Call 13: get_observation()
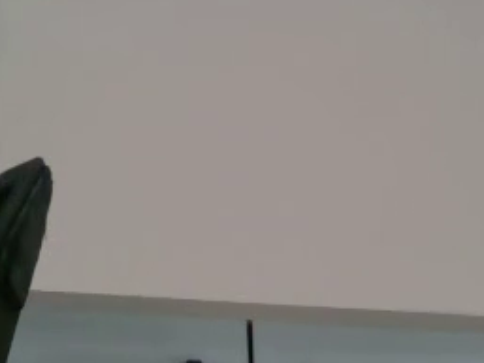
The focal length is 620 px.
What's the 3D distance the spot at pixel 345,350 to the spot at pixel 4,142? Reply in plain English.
The segment joining the spot at pixel 345,350 and the spot at pixel 4,142 has a length of 28.7cm.

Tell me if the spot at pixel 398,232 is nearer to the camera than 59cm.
Yes

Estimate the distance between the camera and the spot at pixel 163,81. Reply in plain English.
The range from the camera to the spot at pixel 163,81 is 50.3cm.

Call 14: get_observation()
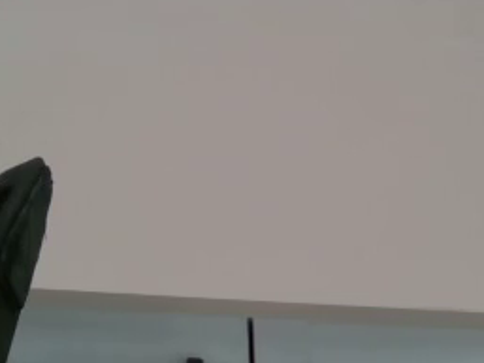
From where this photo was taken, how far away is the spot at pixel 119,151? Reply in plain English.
The camera sees the spot at pixel 119,151 at a depth of 45.1cm.

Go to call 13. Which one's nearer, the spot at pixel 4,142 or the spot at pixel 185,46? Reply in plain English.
Between the spot at pixel 4,142 and the spot at pixel 185,46, the one more in the foreground is the spot at pixel 4,142.

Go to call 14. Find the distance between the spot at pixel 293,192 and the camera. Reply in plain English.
The distance from the camera to the spot at pixel 293,192 comes out to 42.3cm.

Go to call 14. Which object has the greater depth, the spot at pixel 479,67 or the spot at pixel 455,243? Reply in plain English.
From the camera's viewpoint, the farther of the spot at pixel 479,67 and the spot at pixel 455,243 is the spot at pixel 479,67.

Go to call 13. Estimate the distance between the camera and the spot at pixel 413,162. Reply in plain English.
The distance from the camera to the spot at pixel 413,162 comes out to 43.7cm.

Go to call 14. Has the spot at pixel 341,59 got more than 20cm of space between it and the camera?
Yes

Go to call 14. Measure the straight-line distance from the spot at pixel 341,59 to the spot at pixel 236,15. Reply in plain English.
The distance from the spot at pixel 341,59 to the spot at pixel 236,15 is 11.1cm.

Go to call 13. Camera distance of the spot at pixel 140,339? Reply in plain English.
In camera coordinates, the spot at pixel 140,339 has a depth of 41.7cm.

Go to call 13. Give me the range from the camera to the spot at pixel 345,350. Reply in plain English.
From the look of it, the spot at pixel 345,350 is 39.5cm from the camera.

